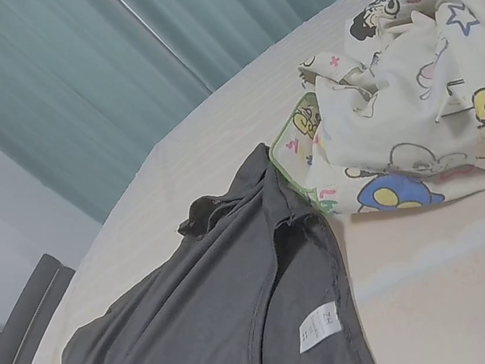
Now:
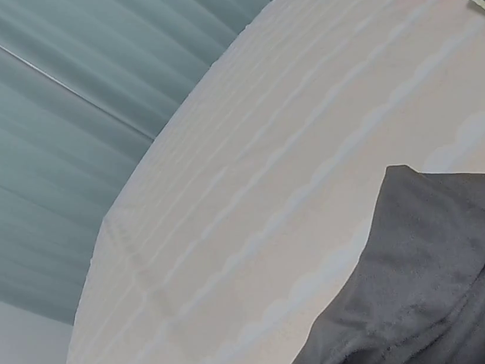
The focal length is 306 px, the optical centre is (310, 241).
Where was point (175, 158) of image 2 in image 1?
[215, 113]
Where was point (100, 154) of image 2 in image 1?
[168, 91]
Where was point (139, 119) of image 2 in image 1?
[206, 73]
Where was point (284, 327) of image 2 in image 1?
hidden
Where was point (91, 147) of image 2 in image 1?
[161, 84]
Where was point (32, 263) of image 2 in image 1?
[86, 166]
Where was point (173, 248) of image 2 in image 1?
[188, 169]
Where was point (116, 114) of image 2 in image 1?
[188, 63]
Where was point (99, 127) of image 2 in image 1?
[172, 69]
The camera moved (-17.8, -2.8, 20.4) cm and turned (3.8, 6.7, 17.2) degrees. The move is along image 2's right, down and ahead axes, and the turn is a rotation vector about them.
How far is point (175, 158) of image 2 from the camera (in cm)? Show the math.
Match in image 1: (215, 113)
Lens distortion: too large to triangulate
Depth ~ 62.2 cm
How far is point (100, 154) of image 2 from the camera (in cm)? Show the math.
Match in image 1: (168, 91)
Lens distortion: too large to triangulate
Depth ~ 128.9 cm
